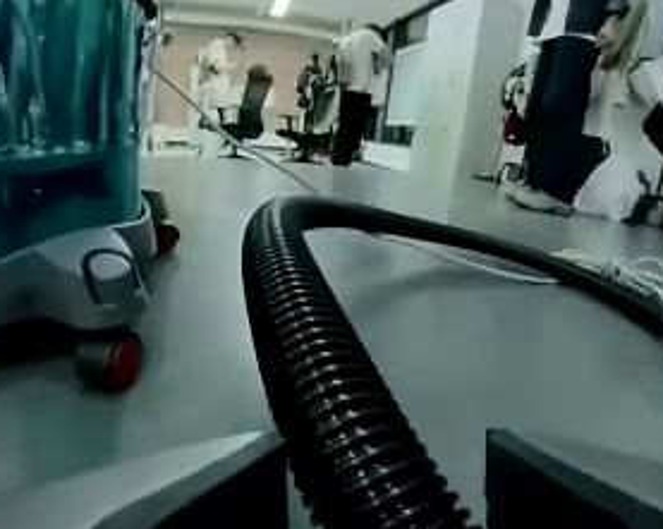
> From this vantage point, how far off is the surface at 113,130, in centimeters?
~30.4 cm
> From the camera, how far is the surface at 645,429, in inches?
~8.8 in
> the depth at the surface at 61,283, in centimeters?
~23.8 cm
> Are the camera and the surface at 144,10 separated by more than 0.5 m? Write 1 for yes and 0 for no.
0
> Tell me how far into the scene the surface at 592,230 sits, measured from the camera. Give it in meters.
~1.043 m
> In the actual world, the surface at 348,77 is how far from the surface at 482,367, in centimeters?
~303.6 cm
